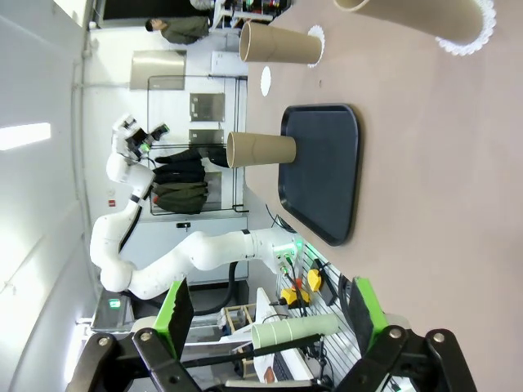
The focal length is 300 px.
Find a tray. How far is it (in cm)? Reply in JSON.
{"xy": [322, 171], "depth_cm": 59.4}
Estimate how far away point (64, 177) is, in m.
3.15
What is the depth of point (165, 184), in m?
3.99
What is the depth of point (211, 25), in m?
3.15
